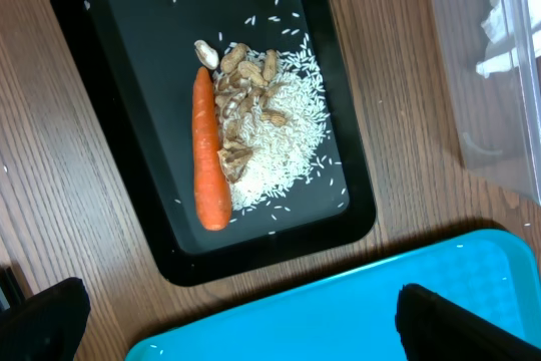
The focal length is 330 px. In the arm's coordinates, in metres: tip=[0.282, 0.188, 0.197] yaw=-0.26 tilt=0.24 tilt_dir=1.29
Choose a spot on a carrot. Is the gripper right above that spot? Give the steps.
Carrot: at (209, 182)
Where the gripper would land: (242, 175)
Error right in the image: about -0.026 m
Error up in the image: about -0.006 m
Image right, in the arm's axes = (cos(yaw), sin(yaw)) = (cos(-0.26), sin(-0.26)) = (0.966, -0.257)
Image up, in the arm's axes = (-sin(yaw), cos(yaw)) = (0.257, 0.966)
Move = error right * image right + error up * image up = -0.026 * (0.966, -0.257) + (-0.006) * (0.257, 0.966) = (-0.027, 0.001) m
Target = tip + move = (0.282, 0.188) + (-0.027, 0.001) = (0.255, 0.189) m
Length of the move = sqrt((-0.027)^2 + 0.001^2) = 0.027 m
Lined up (within 0.02 m)? 0.027 >= 0.02, so no
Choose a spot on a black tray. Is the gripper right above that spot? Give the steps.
Black tray: at (129, 36)
Where the gripper would land: (242, 175)
Error right in the image: about -0.095 m
Error up in the image: about 0.110 m
Image right, in the arm's axes = (cos(yaw), sin(yaw)) = (cos(-0.26), sin(-0.26)) = (0.966, -0.257)
Image up, in the arm's axes = (-sin(yaw), cos(yaw)) = (0.257, 0.966)
Move = error right * image right + error up * image up = -0.095 * (0.966, -0.257) + 0.110 * (0.257, 0.966) = (-0.064, 0.131) m
Target = tip + move = (0.282, 0.188) + (-0.064, 0.131) = (0.218, 0.319) m
Length of the move = sqrt((-0.064)^2 + 0.131^2) = 0.146 m
Lined up (within 0.02 m)? 0.146 >= 0.02, so no
